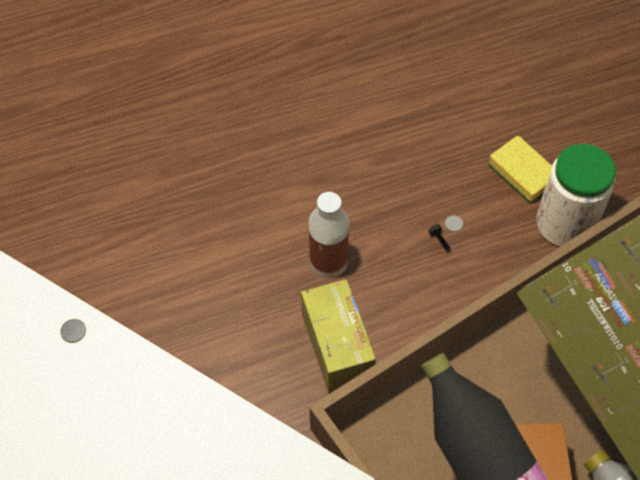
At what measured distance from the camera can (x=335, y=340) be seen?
4.653 feet

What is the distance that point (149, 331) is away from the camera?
4.928 ft

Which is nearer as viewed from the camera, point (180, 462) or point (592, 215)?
point (180, 462)

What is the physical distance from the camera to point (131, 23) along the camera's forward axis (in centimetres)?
177.2

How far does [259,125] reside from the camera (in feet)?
5.49

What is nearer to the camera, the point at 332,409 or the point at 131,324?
the point at 332,409

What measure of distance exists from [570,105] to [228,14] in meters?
0.55

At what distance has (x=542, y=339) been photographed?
1491mm

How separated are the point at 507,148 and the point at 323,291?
370 mm

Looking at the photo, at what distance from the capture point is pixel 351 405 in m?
1.42

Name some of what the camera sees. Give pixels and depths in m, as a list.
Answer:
- bottle (328, 237): 1.448 m
- jar (575, 192): 1.449 m

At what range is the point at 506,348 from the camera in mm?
1485

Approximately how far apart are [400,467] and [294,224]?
1.253ft

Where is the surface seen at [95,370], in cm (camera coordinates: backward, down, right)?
(-98.0, 11.4, -19.6)

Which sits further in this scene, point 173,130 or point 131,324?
point 173,130

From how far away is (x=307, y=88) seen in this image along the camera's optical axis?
67.18 inches

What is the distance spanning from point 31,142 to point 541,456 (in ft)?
2.82

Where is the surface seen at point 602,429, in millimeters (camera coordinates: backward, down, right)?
(-1428, 241, 360)
